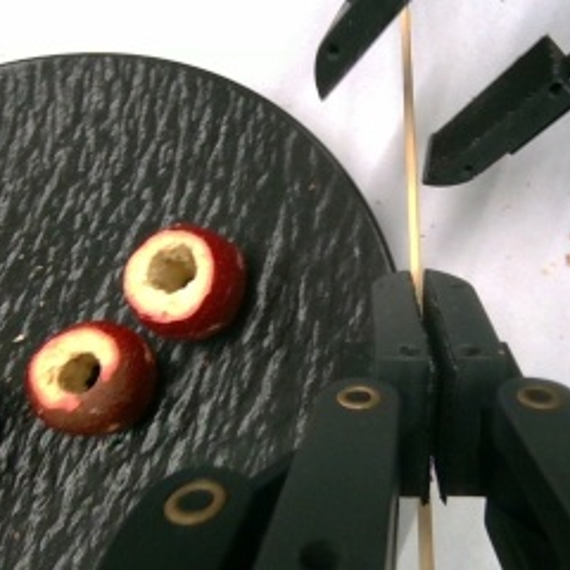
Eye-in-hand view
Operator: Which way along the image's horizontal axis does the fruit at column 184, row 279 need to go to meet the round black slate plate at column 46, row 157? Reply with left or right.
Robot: Left
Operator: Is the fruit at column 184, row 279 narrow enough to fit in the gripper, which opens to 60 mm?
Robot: Yes
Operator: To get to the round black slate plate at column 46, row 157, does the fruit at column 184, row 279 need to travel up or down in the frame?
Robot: Up
